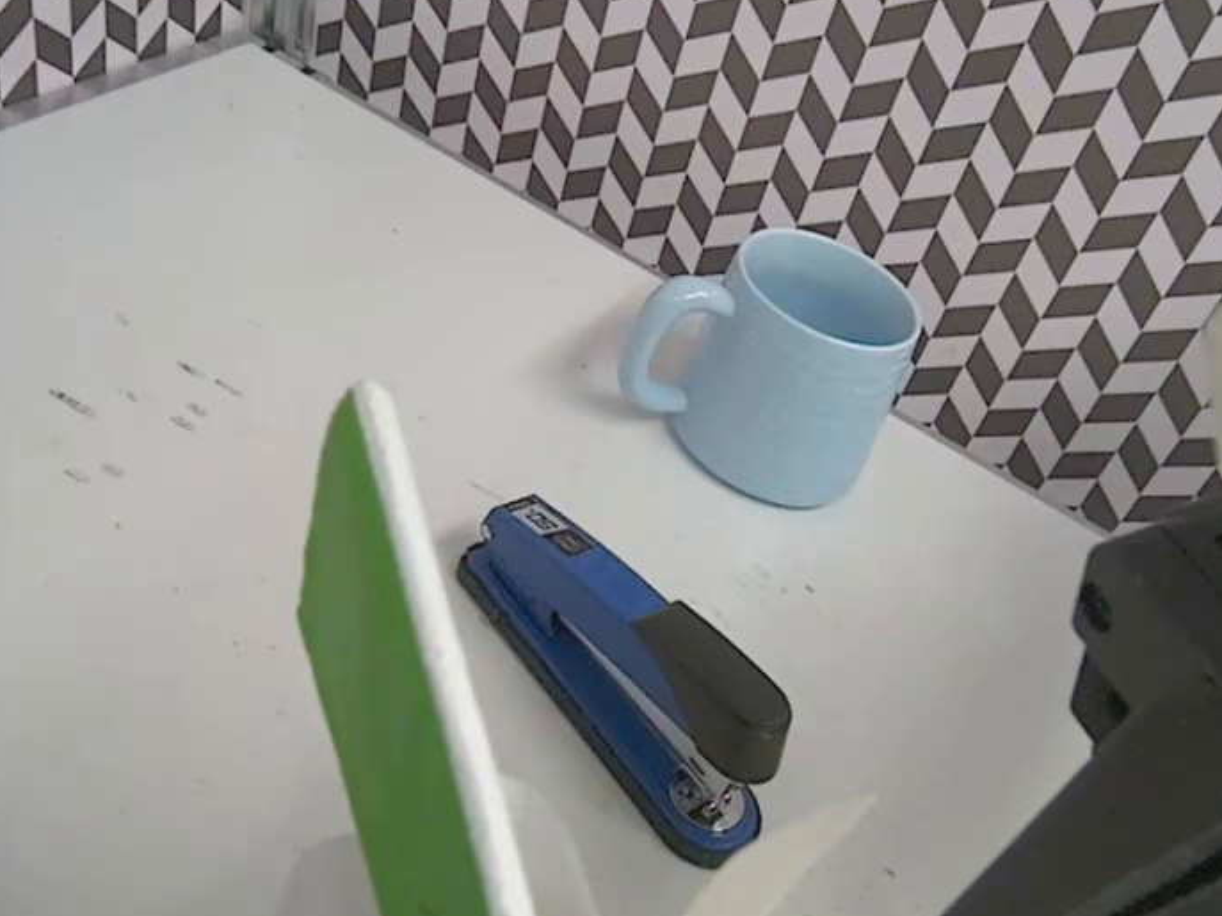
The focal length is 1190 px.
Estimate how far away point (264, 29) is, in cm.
76.9
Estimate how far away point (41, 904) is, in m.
0.35
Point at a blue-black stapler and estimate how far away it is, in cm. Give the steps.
Pixel: (682, 712)
Edges: (570, 715), (698, 614)
Apparent span = √((698 − 570)² + (715 − 614)²) = 163 px
Actual span ≈ 5.8 cm
Depth = focal length × actual span ÷ apparent span = 1190 × 5.8 ÷ 163 = 42.3 cm
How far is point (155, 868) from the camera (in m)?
0.37
